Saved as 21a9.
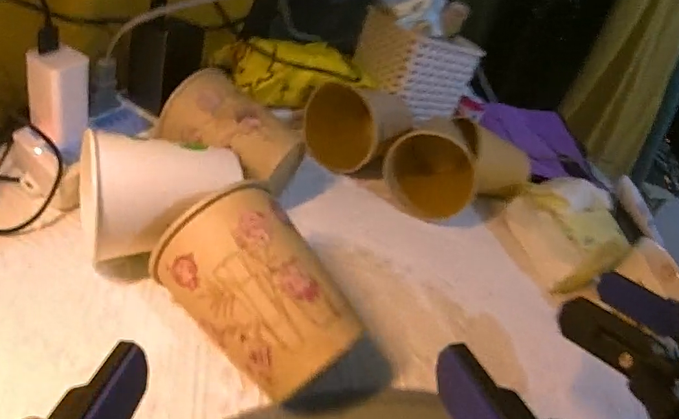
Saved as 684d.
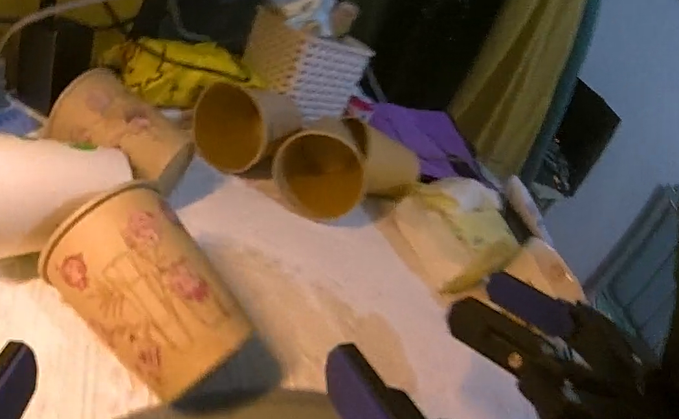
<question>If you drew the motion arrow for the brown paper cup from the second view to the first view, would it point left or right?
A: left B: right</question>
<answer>B</answer>
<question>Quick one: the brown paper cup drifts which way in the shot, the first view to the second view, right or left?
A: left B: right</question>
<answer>A</answer>
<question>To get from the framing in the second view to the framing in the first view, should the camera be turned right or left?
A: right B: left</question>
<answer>B</answer>
